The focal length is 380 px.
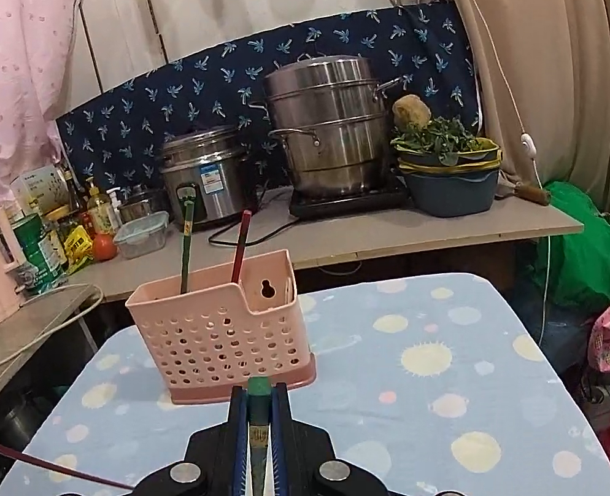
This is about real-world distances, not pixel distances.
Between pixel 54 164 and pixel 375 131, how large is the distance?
1.150 meters

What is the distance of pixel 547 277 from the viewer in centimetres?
80.4

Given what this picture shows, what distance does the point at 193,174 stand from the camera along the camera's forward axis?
945mm

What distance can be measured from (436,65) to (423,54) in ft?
0.187

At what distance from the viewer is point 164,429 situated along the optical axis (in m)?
0.386

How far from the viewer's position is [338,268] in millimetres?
734

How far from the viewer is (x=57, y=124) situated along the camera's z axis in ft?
3.858

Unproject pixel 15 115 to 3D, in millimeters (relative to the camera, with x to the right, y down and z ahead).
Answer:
(-922, -487, 931)

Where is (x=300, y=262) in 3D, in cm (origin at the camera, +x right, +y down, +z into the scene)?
(-0.8, 2.6, 69.5)

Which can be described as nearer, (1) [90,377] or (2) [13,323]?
(1) [90,377]

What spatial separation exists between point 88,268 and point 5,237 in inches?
11.91

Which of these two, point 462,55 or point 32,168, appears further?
point 32,168

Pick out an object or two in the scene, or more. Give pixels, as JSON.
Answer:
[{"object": "tapered green chopstick", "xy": [259, 433]}]

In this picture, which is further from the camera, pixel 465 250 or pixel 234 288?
pixel 465 250

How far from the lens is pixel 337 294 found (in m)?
0.615

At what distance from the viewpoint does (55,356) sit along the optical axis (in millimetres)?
738

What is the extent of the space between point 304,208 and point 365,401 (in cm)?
57.2

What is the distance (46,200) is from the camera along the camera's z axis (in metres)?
1.094
